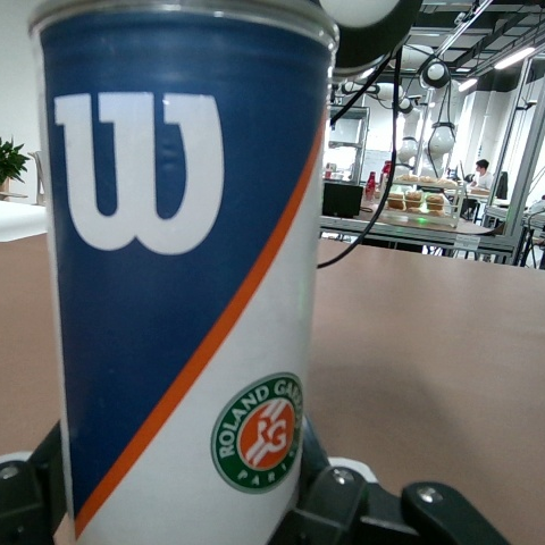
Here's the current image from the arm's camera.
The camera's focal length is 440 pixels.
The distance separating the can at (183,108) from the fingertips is 129mm.
